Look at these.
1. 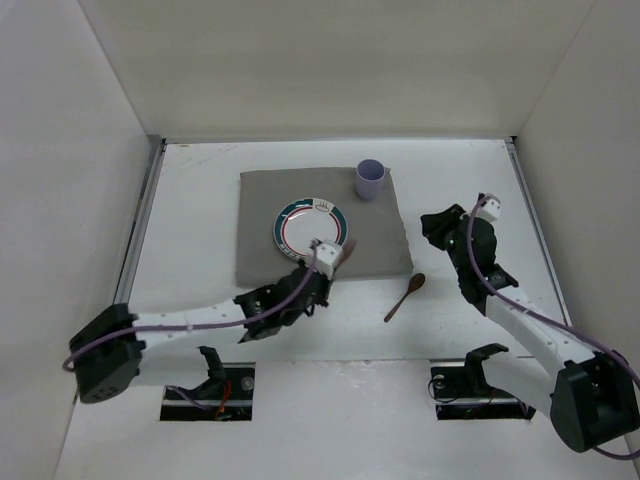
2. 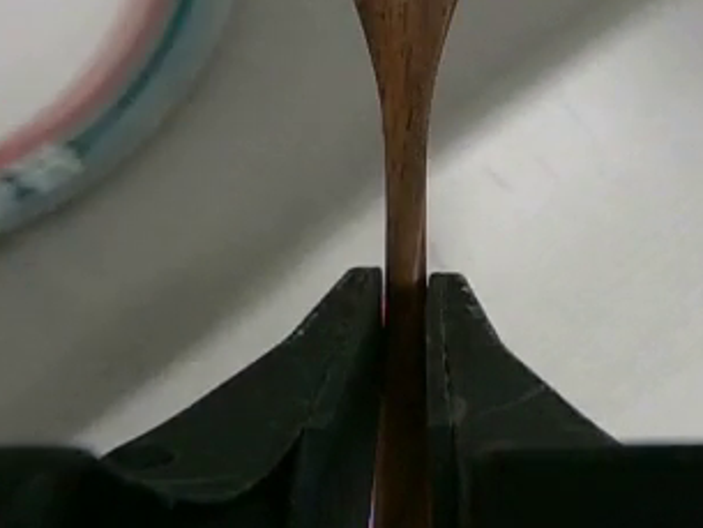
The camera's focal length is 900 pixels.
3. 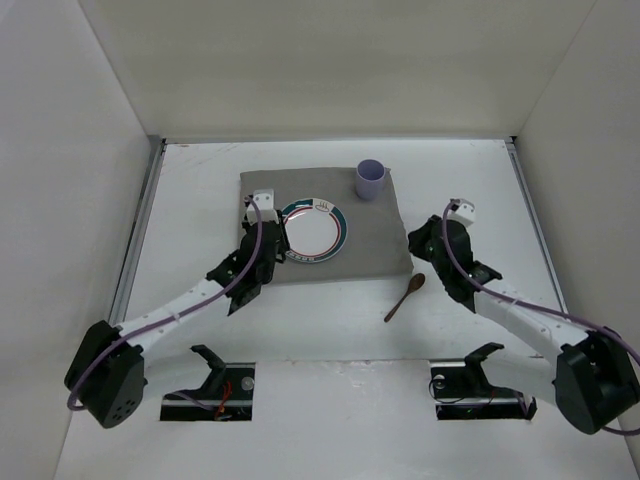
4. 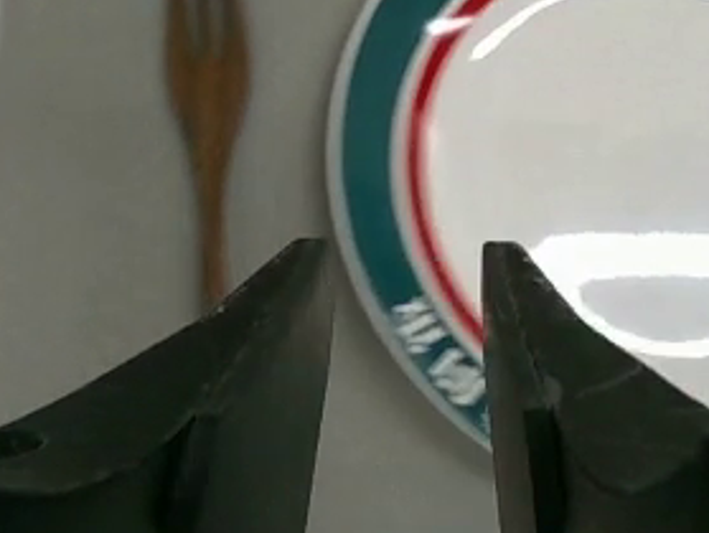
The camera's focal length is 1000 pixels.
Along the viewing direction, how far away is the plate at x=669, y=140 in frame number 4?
11.6 in
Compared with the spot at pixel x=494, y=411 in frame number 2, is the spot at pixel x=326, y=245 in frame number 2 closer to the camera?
no
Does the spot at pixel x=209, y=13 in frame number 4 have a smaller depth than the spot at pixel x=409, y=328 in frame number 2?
no
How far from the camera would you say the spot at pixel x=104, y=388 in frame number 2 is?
10.3 in
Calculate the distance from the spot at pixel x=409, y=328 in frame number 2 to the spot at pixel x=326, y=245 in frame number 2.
5.3 in
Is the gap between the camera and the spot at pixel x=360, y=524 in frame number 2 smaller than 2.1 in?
no
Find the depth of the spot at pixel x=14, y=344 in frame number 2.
10.4 in
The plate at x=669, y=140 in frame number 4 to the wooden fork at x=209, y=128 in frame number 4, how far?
5.4 in
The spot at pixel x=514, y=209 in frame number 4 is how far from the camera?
11.4 in
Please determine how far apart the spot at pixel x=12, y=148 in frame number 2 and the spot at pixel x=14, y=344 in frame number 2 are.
2.2 in
